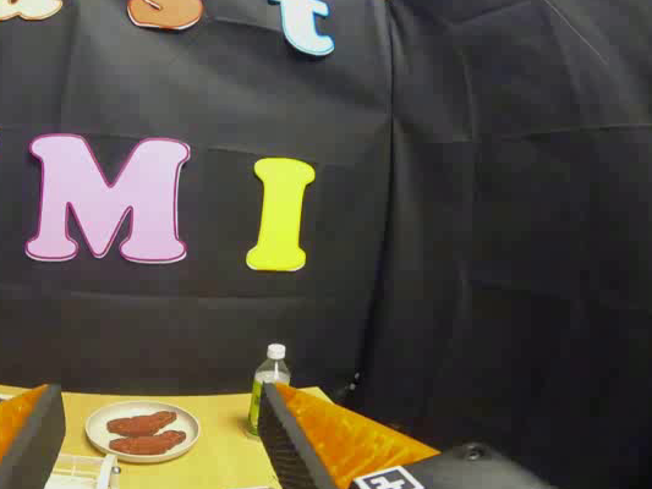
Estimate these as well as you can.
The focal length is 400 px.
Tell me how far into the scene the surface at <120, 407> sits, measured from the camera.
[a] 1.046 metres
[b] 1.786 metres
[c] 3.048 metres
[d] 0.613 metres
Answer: d
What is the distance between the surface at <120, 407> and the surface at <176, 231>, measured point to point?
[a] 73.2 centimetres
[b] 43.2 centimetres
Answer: b
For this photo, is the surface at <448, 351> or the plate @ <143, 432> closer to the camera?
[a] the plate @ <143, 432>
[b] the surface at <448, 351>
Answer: a
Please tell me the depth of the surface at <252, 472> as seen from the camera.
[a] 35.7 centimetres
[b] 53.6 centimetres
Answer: b
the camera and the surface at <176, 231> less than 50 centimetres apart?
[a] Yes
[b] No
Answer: b
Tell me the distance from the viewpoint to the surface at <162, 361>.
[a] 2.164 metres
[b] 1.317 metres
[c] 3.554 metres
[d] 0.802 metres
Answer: d
